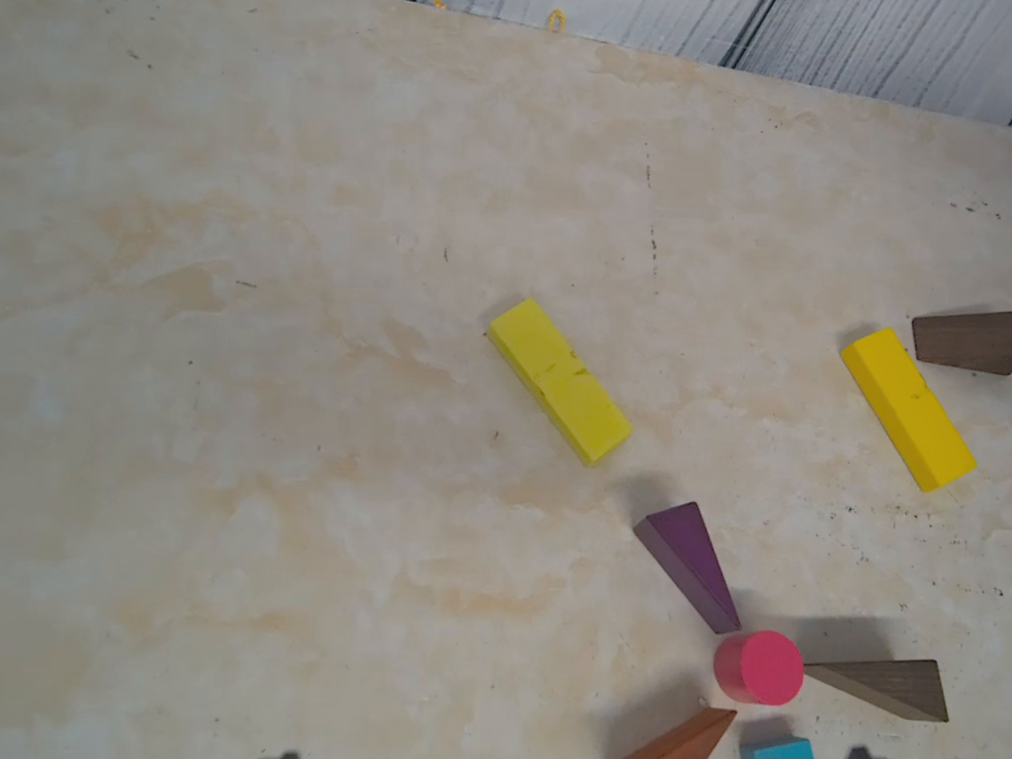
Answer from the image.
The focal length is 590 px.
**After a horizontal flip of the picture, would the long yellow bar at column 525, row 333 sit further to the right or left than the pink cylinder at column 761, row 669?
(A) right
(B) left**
A

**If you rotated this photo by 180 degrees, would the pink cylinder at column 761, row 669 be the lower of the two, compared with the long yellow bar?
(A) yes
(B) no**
B

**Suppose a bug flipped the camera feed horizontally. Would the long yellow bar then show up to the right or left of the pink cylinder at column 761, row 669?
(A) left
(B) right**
B

